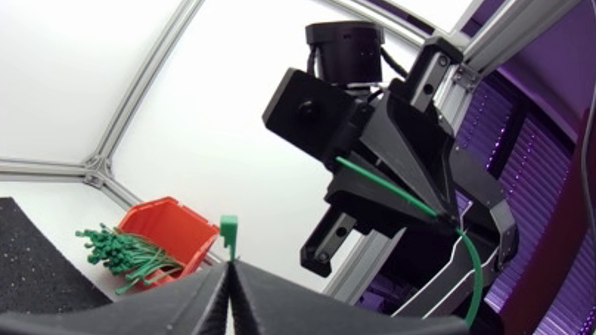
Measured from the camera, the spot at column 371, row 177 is 16cm away.
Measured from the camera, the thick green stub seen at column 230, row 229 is 11cm away.
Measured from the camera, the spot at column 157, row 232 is 69cm away.
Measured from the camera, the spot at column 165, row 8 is 78cm away.
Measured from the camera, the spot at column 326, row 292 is 74cm away.
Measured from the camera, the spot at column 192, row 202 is 82cm away.
